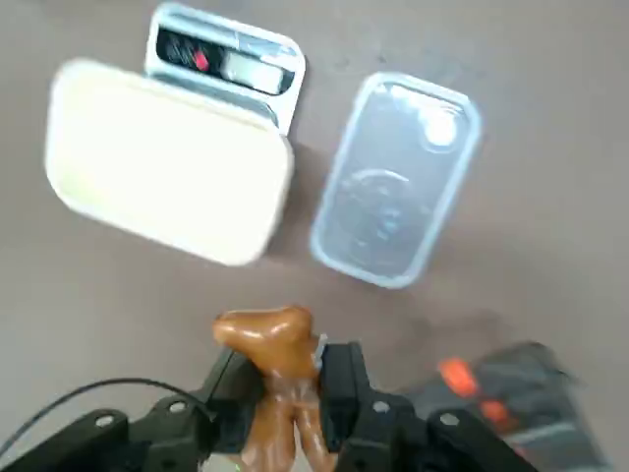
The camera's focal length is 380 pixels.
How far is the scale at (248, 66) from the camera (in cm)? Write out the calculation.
Real size ~ 15.1 cm
Opposite edges: (150, 27), (299, 92)
Size in the image = sqrt((299 - 150)**2 + (92 - 27)**2) = 163 px
Distance = focal length * real size / size in the image = 380 * 15.1 / 163 = 35.2 cm
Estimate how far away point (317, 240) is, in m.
0.387
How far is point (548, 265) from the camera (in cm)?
35.5
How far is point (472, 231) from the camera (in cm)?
36.0
